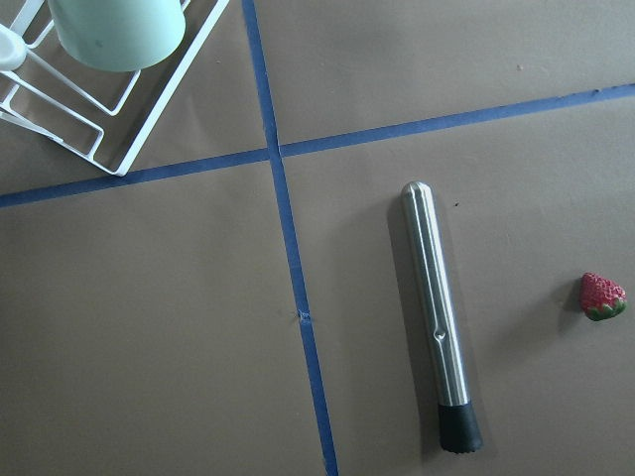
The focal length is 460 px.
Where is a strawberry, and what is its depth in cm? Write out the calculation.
Location: (602, 297)
Edges: (603, 278), (603, 318)
Size in pixels = 318 - 278 = 40 px
True size ≈ 3.2 cm
Distance = focal length · true size / size in pixels = 460 · 3.2 / 40 = 36.8 cm
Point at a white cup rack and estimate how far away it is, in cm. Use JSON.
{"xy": [14, 47], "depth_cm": 20.9}
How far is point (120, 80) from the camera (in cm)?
36.2
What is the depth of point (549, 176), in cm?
37.1
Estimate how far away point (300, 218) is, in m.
0.37
